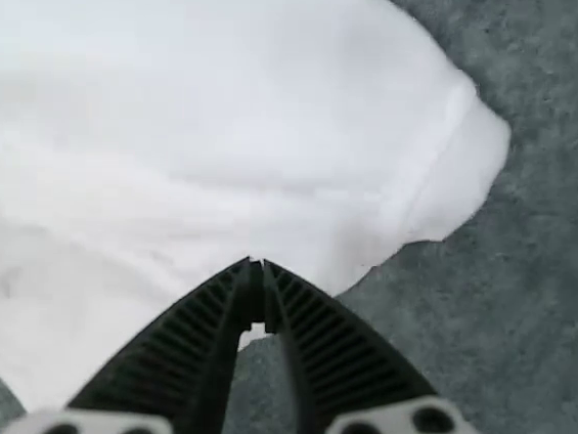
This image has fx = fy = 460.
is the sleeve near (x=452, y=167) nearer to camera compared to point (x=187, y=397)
No
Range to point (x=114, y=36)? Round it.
Roughly 14 cm
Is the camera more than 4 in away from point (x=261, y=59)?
Yes
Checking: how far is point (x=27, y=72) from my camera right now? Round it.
Roughly 15 cm
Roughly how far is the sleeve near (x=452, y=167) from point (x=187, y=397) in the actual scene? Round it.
Roughly 11 cm
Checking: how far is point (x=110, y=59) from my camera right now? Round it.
Roughly 15 cm
